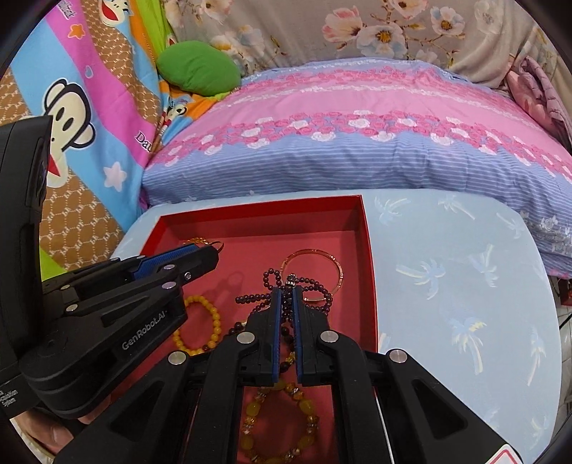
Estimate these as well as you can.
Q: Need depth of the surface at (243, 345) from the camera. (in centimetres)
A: It's roughly 7.4cm from the lens.
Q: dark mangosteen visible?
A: no
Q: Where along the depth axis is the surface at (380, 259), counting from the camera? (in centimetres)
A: 19.9cm or so.
